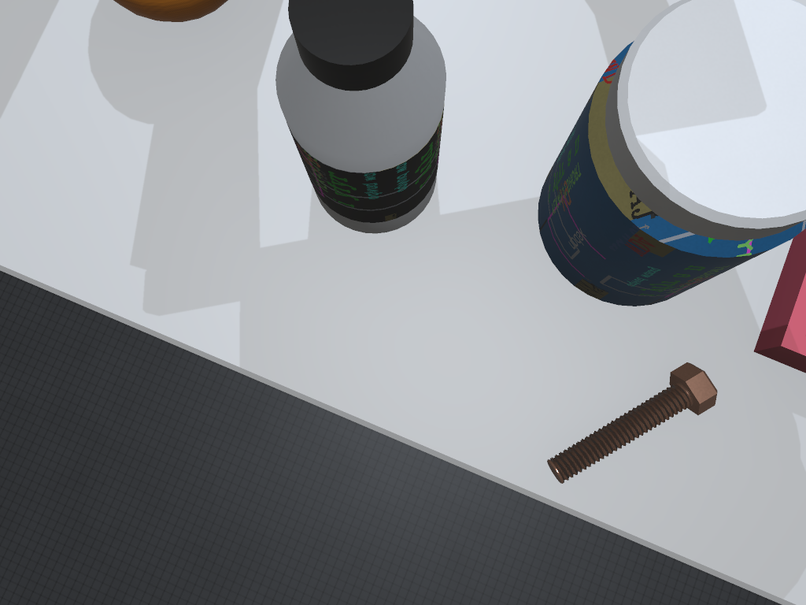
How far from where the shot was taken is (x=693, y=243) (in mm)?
185

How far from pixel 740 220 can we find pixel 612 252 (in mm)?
49

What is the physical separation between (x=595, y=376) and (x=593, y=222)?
77mm

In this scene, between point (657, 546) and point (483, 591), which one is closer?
point (657, 546)

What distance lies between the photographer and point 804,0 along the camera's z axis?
29.0cm

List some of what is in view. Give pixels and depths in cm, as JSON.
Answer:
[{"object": "bolt", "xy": [638, 421], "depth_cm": 25.1}]

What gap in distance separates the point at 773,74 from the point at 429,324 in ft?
0.462

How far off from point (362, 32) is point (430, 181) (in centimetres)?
9.0

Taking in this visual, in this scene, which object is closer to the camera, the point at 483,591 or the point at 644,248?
the point at 644,248

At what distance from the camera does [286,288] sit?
27.2 cm

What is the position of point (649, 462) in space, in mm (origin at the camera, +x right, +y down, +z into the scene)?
(91, 59, 259)

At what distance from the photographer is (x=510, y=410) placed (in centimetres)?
26.3

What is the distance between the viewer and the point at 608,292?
0.250 metres

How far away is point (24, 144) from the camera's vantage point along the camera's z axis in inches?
11.15

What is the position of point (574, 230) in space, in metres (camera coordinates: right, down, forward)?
(0.055, -0.023, 0.227)

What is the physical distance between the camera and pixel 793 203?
168 millimetres

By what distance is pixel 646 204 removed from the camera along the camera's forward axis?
181mm

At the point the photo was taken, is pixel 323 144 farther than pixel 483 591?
No
